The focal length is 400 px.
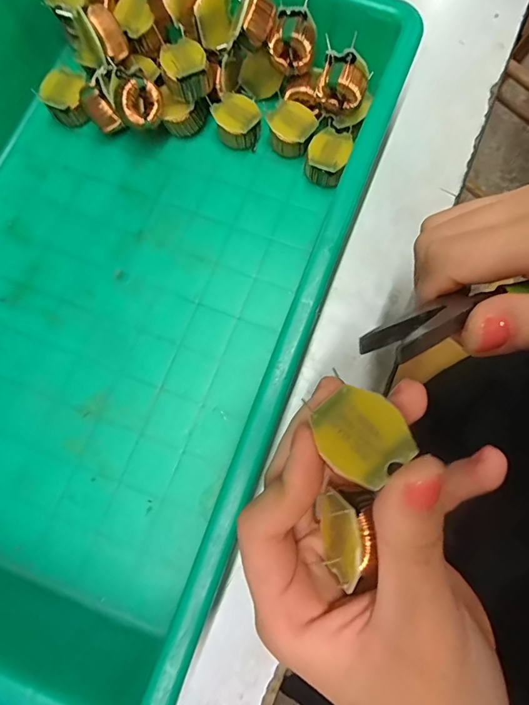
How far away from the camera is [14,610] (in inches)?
7.10

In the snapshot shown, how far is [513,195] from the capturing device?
0.148m

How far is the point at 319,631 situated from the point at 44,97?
1.055 feet

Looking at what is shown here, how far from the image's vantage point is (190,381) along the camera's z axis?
0.232 metres

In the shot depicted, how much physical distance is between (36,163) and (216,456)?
8.81 inches

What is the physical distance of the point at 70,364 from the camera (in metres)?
0.235

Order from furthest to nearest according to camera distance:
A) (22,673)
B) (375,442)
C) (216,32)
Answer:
(216,32), (22,673), (375,442)

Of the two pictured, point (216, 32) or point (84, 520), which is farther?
point (216, 32)

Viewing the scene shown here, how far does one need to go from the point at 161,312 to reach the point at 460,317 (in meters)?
0.169

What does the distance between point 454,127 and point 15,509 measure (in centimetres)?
36.2

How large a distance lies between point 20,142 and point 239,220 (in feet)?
0.516

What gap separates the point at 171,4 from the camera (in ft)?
0.757

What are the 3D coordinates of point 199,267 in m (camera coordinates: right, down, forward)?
(-0.040, -0.053, 0.247)

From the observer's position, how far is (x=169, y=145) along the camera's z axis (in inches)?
10.40

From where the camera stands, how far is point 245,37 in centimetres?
23.0

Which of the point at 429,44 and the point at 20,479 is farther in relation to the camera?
the point at 429,44

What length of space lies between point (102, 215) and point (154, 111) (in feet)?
0.232

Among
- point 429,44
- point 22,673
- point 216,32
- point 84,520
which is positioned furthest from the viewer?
point 429,44

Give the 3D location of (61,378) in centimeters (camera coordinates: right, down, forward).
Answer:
(-11.9, 1.5, 23.4)

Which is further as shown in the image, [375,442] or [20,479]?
[20,479]

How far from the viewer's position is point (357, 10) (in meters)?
0.222

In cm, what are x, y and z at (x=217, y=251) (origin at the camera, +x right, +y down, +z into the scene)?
(-2.9, -6.3, 24.9)

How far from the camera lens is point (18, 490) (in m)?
0.221
